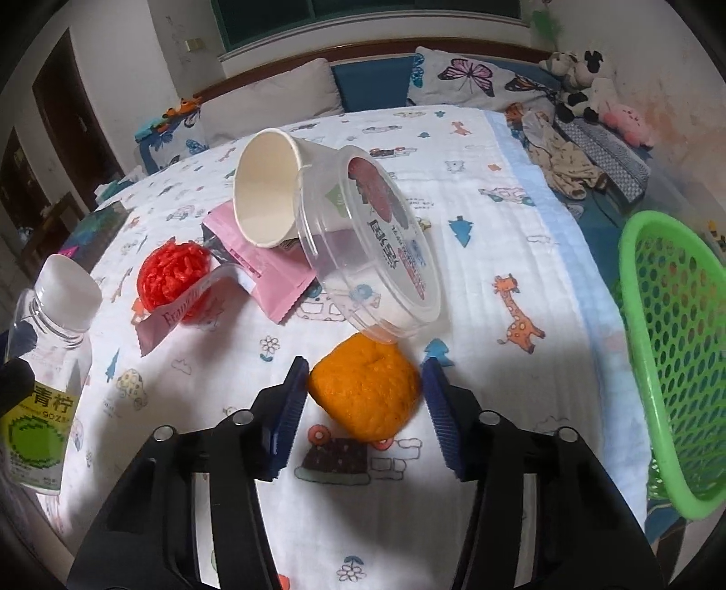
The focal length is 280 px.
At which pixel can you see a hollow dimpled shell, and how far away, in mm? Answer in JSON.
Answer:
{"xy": [365, 395], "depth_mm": 103}

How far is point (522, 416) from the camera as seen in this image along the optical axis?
4.17 inches

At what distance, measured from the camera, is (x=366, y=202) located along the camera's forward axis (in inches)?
3.95

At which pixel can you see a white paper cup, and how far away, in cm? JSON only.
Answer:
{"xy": [268, 191], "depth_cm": 15.0}

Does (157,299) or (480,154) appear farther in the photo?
(480,154)

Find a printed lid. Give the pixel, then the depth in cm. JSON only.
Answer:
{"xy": [381, 254], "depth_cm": 9.6}

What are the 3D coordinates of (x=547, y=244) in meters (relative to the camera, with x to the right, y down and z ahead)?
(0.128, -0.034, 0.164)

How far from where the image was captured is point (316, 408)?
0.127 meters

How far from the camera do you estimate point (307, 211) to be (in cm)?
9.0

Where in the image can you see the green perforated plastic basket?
(672, 345)

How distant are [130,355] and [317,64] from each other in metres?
1.116

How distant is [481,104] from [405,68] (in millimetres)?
329

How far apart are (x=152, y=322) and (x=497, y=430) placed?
0.529 feet

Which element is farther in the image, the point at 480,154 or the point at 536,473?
the point at 480,154

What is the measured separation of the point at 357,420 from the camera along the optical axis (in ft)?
0.334

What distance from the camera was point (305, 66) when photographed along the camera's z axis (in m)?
0.797

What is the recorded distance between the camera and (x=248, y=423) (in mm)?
72

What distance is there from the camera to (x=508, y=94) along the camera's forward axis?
73.2 centimetres

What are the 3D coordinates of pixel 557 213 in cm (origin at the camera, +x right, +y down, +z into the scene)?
(15.6, -6.4, 18.2)

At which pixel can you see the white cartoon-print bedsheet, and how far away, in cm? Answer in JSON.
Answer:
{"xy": [477, 227], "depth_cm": 18.5}

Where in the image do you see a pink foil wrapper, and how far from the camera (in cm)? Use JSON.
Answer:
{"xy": [268, 277], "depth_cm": 16.6}

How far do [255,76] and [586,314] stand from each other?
1642 millimetres
